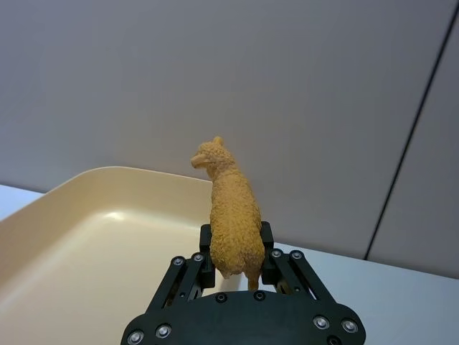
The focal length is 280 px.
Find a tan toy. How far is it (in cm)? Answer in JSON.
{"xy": [237, 244], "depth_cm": 14.9}
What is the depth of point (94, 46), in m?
0.368
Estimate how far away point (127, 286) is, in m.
0.337
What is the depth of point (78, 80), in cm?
39.4
